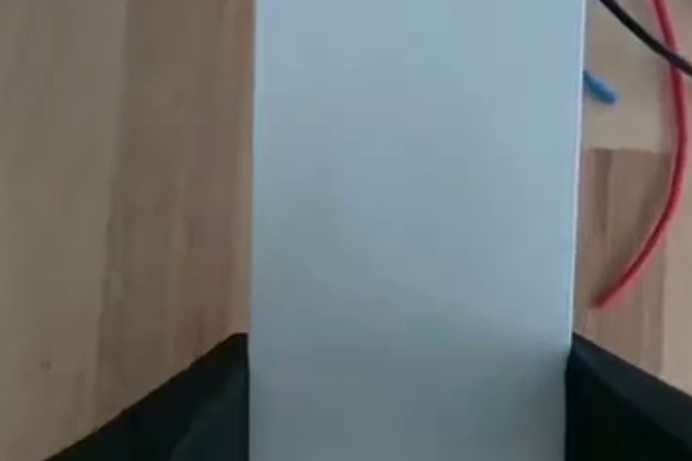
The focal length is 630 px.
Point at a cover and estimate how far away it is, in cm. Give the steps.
Location: (423, 160)
Opposite edges: (252, 252), (575, 258)
Size in the image = √((575 - 252)² + (258 - 252)²) = 323 px
True size ≈ 4.6 cm
Distance from the camera = focal length × true size / size in the image = 630 × 4.6 / 323 = 9.0 cm
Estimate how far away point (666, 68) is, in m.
0.147
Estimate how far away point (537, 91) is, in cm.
8.6
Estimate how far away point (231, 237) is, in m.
0.139
